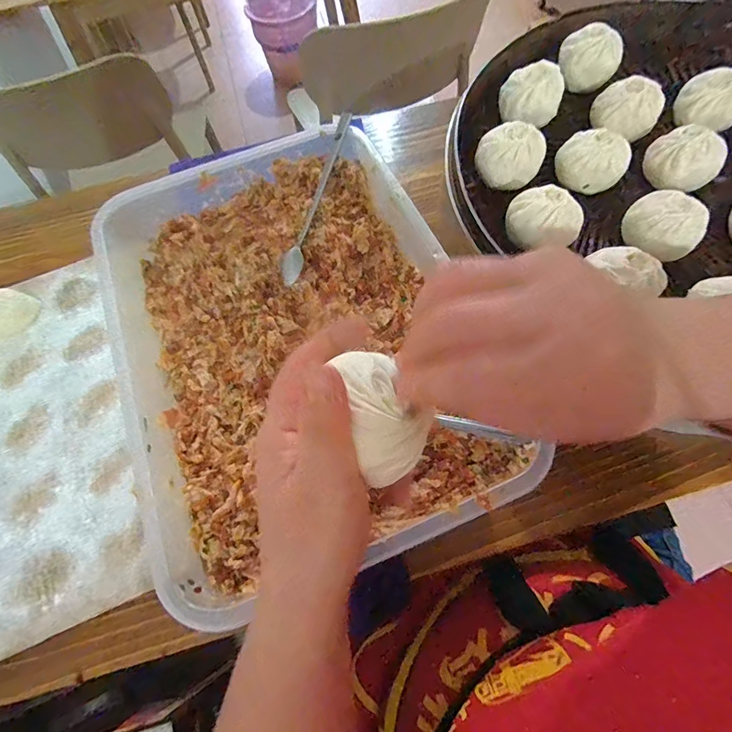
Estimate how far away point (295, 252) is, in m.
0.385
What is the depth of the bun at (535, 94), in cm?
44.2
